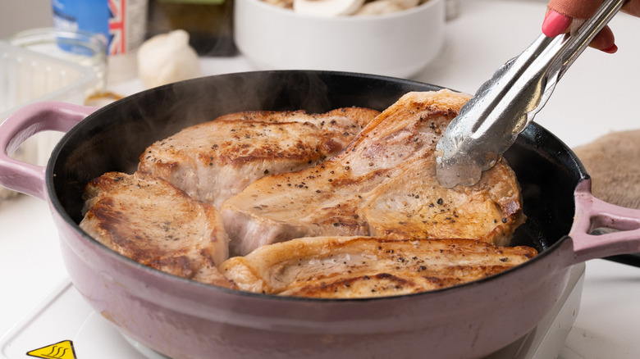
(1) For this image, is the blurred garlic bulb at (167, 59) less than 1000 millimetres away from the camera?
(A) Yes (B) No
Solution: A
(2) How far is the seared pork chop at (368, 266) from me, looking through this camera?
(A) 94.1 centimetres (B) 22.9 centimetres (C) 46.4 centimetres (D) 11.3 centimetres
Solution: C
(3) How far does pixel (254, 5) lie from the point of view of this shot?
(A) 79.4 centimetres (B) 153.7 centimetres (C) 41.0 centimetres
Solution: A
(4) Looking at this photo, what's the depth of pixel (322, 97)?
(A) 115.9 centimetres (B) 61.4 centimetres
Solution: B
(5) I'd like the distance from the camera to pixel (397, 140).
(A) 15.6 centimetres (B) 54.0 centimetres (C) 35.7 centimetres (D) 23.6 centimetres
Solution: B
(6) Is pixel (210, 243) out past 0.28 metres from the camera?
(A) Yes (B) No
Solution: A
